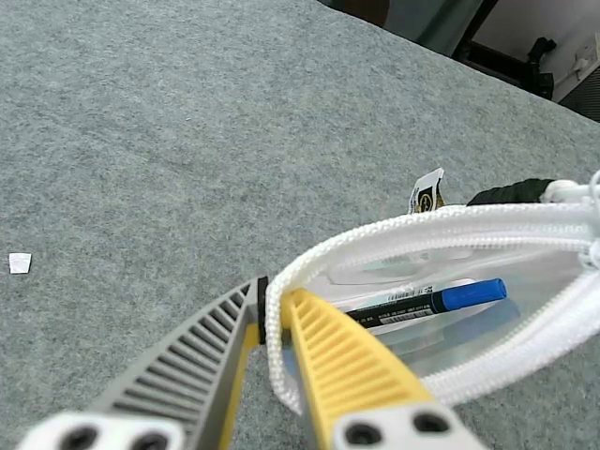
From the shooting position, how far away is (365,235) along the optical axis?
13.7cm

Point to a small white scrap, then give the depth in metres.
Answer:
(19, 263), 0.294 metres

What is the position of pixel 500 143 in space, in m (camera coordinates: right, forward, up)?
(0.224, 0.456, 0.081)

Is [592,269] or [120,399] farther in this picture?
[592,269]

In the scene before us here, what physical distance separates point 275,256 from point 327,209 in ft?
0.219

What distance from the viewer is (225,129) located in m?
0.387

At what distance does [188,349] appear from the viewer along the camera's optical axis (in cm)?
10.0

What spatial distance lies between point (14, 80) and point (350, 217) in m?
0.312

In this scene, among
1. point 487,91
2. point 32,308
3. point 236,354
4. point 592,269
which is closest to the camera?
point 236,354

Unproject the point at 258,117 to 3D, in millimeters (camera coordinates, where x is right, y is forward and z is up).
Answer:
(-30, 402, 97)

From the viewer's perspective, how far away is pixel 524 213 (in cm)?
13.4

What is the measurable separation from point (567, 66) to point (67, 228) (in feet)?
4.909

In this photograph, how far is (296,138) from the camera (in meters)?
0.400

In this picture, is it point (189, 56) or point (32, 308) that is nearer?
point (32, 308)

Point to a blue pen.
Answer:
(431, 302)

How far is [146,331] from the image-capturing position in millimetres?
290

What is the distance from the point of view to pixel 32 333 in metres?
0.275

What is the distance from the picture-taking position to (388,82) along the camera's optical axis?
46.6 centimetres

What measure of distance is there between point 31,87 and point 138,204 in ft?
0.483
